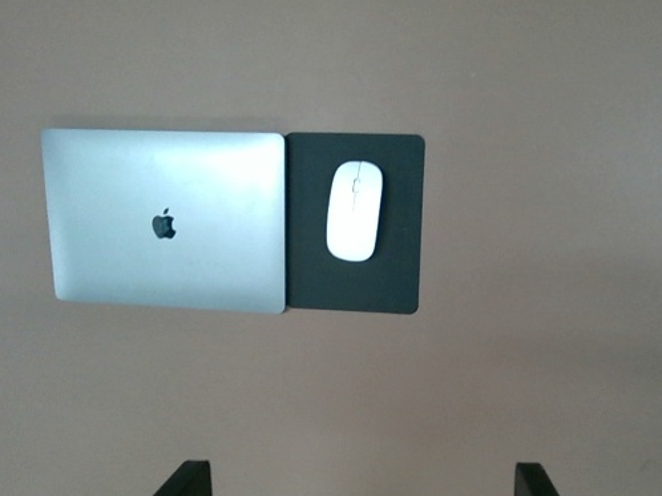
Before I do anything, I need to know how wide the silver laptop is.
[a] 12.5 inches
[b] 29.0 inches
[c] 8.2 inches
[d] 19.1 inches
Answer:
c
